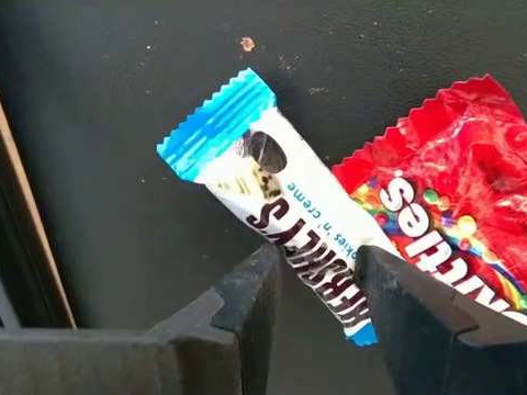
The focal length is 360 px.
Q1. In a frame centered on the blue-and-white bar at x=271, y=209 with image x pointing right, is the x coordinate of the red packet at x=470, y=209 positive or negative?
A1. positive

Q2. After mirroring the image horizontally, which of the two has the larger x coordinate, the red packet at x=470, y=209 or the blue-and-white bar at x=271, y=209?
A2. the blue-and-white bar

